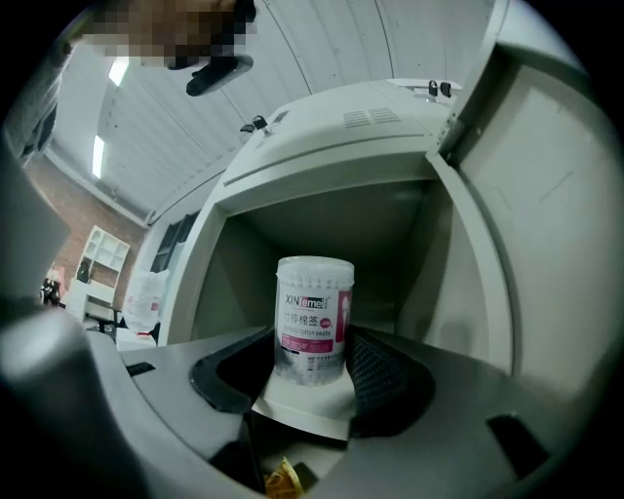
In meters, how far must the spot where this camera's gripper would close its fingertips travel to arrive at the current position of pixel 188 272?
0.139

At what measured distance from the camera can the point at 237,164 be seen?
0.202 m

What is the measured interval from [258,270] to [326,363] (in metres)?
0.248

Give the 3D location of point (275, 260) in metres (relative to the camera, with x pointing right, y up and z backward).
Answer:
(-0.088, -0.019, -0.348)

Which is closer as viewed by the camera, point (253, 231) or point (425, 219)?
point (425, 219)

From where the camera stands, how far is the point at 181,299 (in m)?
0.126

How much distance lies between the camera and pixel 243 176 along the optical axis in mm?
171

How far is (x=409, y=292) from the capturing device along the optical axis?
9.92 inches

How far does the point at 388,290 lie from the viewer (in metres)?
0.414

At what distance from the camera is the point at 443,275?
0.406 ft

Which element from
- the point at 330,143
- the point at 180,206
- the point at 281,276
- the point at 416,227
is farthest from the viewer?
the point at 180,206

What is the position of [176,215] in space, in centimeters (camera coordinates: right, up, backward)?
(-274.0, 75.2, -232.9)

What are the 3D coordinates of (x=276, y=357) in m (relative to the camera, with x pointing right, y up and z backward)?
(-0.024, -0.070, -0.085)

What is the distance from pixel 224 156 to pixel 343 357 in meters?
2.251

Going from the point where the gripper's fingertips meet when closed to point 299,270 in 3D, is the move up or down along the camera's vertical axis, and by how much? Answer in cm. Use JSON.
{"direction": "up", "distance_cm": 4.3}

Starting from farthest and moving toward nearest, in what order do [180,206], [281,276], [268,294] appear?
[180,206]
[268,294]
[281,276]

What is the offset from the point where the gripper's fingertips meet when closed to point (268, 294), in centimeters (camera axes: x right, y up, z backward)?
(-8.9, -4.0, -20.7)

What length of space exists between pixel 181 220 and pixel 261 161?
130.08 inches

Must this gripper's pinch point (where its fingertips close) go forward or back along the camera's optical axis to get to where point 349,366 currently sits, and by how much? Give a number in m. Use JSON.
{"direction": "back", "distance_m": 0.021}

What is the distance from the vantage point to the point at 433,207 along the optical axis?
134 mm

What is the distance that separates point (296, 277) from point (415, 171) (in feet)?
0.429

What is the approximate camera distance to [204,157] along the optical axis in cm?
149.5

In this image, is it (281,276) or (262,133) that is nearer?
(281,276)

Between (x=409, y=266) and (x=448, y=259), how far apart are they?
153mm

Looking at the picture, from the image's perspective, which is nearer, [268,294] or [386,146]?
[386,146]

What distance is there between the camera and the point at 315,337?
78 millimetres

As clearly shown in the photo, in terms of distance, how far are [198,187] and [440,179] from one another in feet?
8.430
